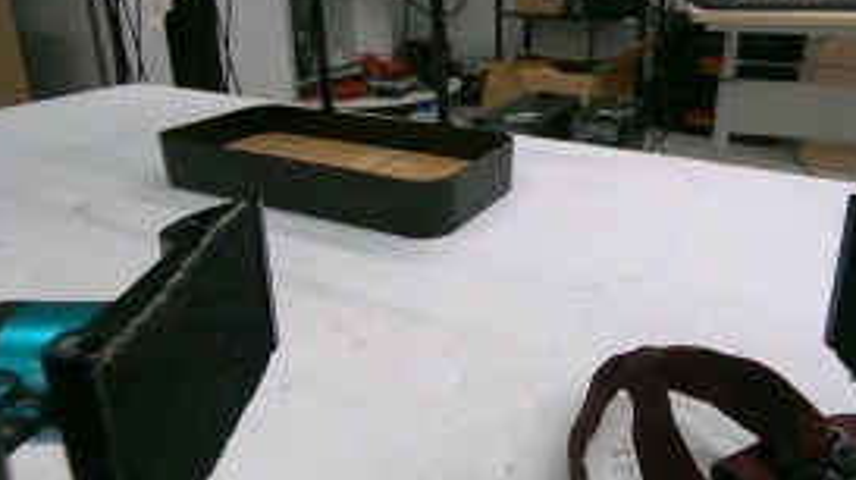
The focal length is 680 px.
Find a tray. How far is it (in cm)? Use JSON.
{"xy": [343, 186], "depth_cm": 34.2}
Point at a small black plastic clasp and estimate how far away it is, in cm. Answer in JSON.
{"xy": [848, 472], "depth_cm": 15.6}
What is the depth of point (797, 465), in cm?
16.4
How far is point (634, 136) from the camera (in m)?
1.947
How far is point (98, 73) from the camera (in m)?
2.163
